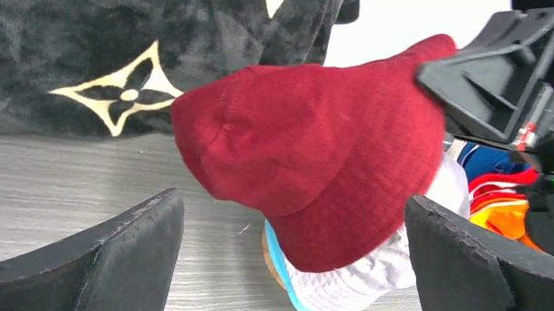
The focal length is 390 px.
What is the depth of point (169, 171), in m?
0.54
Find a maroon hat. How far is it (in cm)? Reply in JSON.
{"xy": [310, 138], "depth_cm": 22.8}
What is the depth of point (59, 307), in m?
0.07
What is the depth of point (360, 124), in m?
0.23
